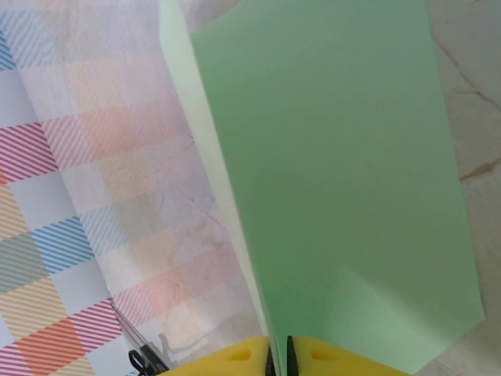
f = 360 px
range to the thin pale mint-green paper sheet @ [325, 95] from gripper tips: 65 millimetres
